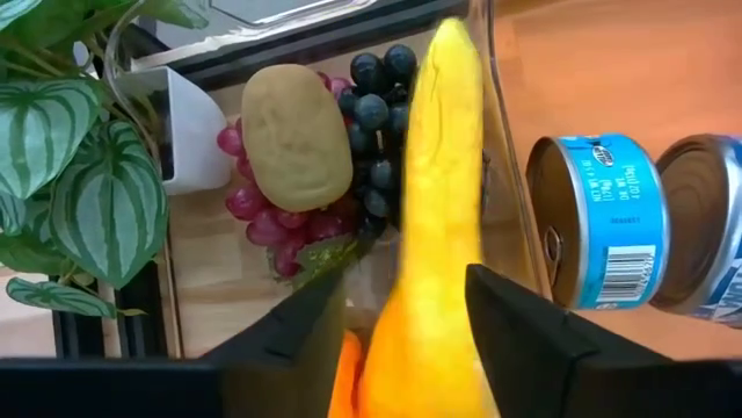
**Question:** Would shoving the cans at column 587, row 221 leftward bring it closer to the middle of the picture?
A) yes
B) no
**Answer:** A

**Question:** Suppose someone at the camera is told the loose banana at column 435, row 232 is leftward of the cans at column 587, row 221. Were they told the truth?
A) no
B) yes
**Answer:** B

